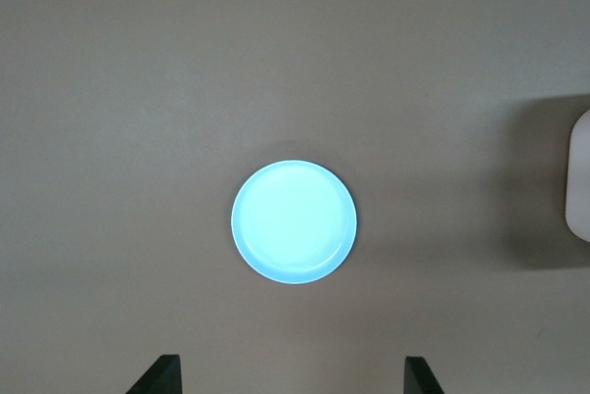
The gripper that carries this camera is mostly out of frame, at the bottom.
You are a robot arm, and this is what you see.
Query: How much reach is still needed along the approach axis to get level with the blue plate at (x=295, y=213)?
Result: 0.417 meters
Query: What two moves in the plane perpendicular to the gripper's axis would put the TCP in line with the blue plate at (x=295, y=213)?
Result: left 0.023 meters and up 0.058 meters
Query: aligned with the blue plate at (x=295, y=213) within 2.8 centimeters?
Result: no
